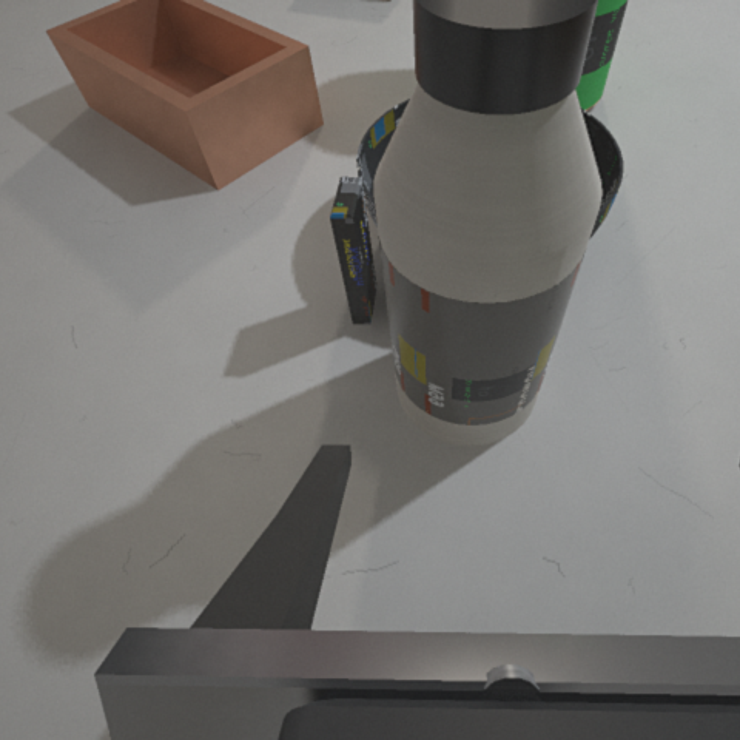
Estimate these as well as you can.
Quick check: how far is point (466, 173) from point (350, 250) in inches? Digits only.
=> 3
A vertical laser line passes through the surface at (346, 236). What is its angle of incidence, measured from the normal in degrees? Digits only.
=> 90
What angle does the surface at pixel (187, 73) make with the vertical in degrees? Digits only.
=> 90
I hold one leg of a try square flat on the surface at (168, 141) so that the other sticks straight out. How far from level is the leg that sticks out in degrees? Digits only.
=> 0
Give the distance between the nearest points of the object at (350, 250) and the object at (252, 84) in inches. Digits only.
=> 4
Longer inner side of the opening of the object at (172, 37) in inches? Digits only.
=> 4
